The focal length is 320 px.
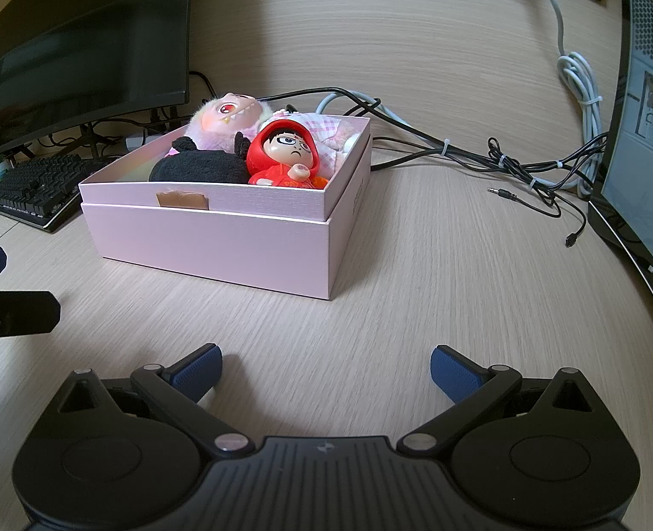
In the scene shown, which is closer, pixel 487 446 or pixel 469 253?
pixel 487 446

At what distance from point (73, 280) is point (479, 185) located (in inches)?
16.50

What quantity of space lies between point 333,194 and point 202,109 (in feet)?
0.608

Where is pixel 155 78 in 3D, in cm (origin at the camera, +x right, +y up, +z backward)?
(-21.8, 24.1, -31.3)

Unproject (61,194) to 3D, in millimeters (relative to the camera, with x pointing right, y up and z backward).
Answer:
(-306, 85, -268)

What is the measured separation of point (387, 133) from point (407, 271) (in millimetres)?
259

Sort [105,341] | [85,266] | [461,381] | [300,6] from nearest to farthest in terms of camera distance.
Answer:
[461,381]
[105,341]
[85,266]
[300,6]

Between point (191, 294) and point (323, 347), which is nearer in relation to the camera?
point (323, 347)

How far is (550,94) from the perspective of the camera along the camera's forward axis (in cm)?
28.8

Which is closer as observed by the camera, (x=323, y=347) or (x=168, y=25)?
(x=323, y=347)

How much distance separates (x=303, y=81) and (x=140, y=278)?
0.343 m

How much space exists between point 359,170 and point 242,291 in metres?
0.128

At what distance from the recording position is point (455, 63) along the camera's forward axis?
0.316 meters

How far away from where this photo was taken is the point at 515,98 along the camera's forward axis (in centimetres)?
31.1

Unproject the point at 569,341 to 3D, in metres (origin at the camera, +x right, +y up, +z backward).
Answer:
(0.153, -0.047, -0.153)

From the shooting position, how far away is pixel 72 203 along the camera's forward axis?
0.277 m

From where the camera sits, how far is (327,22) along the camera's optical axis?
33.2 centimetres

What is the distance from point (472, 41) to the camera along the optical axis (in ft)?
0.953

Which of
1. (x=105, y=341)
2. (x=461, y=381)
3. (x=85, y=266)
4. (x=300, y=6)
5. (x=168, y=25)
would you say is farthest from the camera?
(x=300, y=6)

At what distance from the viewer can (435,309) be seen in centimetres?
18.0

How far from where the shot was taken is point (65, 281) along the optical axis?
196 mm

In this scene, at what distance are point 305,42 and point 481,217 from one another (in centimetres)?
32.3

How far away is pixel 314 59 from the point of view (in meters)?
0.371
